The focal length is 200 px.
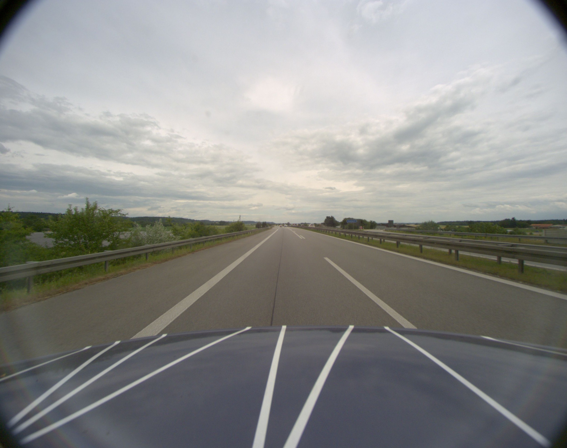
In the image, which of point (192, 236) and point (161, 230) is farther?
point (192, 236)

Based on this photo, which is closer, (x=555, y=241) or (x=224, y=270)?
(x=224, y=270)

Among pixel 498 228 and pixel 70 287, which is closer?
pixel 70 287

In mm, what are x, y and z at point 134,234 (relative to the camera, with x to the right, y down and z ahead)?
(-10450, 588, 13877)

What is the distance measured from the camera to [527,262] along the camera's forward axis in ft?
16.6

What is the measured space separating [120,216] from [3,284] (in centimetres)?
900

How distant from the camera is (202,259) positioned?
9670 mm

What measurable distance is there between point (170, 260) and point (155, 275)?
243cm

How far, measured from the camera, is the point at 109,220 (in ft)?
36.2

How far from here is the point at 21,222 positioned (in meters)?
9.16

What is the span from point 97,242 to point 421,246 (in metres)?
16.1

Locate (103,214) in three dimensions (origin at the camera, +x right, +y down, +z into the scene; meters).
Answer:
(-10.12, -0.66, 11.12)

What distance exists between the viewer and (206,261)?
9348 millimetres

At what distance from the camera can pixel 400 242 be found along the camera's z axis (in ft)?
34.7

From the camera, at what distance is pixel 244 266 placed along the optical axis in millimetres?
7869

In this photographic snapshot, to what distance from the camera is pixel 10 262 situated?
267 inches

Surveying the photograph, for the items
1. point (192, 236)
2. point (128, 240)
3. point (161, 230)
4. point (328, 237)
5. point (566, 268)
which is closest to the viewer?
point (566, 268)

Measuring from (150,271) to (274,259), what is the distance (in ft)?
16.1

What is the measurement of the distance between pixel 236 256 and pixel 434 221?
8300 cm

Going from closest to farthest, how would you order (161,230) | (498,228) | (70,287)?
(70,287) → (161,230) → (498,228)

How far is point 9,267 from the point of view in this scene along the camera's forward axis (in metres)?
6.57

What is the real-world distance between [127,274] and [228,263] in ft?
11.3

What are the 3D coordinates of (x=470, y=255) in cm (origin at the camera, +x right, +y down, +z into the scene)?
(610, 96, 654)
